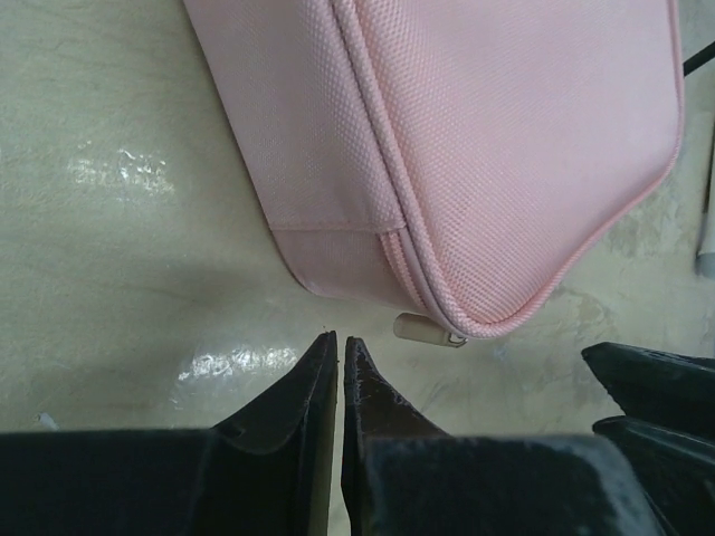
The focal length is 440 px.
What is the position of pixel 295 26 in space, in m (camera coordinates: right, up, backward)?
(-0.018, 0.065, -0.114)

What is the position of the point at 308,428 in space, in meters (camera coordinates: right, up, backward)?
(-0.010, -0.027, -0.074)

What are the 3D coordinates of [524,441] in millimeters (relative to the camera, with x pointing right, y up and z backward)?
(12, -13, -32)

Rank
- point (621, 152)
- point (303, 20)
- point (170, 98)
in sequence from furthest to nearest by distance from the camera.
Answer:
point (621, 152) → point (170, 98) → point (303, 20)

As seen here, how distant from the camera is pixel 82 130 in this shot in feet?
0.48

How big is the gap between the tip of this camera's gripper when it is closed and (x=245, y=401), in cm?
6.7

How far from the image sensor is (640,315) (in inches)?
18.26

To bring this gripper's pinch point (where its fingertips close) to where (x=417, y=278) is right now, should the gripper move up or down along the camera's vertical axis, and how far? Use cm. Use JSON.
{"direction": "up", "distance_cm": 2.2}

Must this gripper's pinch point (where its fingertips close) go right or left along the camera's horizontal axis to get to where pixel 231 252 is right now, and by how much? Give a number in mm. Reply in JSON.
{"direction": "left", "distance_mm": 47}

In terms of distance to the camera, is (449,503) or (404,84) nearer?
(449,503)

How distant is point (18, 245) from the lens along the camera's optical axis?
0.452 feet

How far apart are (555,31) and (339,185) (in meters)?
0.10

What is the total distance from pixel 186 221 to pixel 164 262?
0.059ft

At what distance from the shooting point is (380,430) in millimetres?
73

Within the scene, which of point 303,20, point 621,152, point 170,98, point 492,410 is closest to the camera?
point 303,20

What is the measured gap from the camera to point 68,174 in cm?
14.5

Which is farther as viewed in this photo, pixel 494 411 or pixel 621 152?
pixel 494 411

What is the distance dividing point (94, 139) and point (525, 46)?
0.490 feet

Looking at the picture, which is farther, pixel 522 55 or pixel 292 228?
pixel 292 228

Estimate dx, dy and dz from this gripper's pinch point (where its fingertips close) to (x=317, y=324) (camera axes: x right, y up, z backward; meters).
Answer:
(-0.014, -0.001, -0.062)

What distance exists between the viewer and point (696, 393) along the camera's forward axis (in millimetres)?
186

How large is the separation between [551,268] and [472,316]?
0.04 metres

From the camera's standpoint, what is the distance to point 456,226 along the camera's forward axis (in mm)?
123

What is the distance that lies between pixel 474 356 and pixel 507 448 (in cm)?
26.6

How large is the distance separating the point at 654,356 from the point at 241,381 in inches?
7.06

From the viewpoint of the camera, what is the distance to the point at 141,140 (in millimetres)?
158

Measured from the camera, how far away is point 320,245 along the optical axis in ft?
0.52
